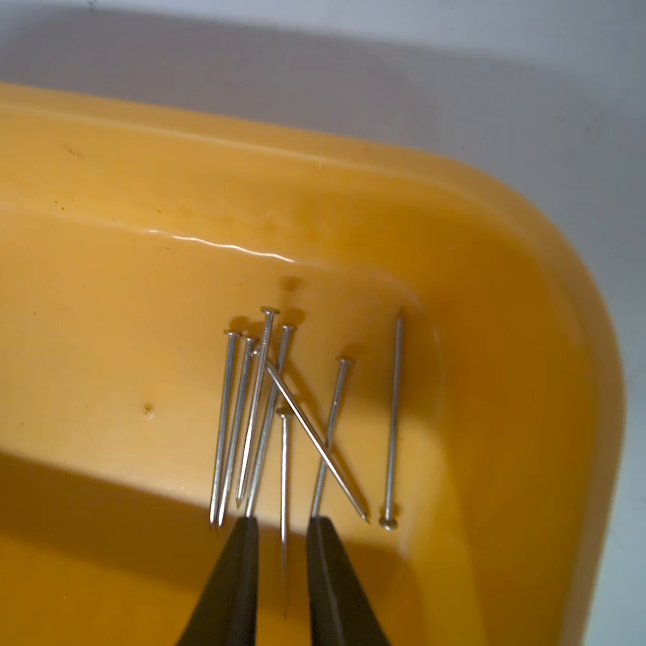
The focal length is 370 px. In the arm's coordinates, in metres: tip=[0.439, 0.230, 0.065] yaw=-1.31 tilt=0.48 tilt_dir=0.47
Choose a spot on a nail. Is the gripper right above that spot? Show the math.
Nail: pixel (346, 362)
Where the gripper would land: (295, 468)
Gap right in the picture ≈ 0.020 m
Gap up in the picture ≈ 0.038 m
Picture right, in the arm's axes = (cos(yaw), sin(yaw)) = (cos(-1.31), sin(-1.31)) = (0.258, -0.966)
Picture up, in the arm's axes = (-sin(yaw), cos(yaw)) = (0.966, 0.258)
Move = gap right · picture right + gap up · picture up = 0.020 · (0.258, -0.966) + 0.038 · (0.966, 0.258) = (0.042, -0.010) m
New position = tip + move = (0.439, 0.230) + (0.042, -0.010) = (0.481, 0.220) m
Length of the move = √(0.042² + (-0.010)²) = 0.043 m
Lined up (within 0.02 m)? 0.043 ≥ 0.02, so no
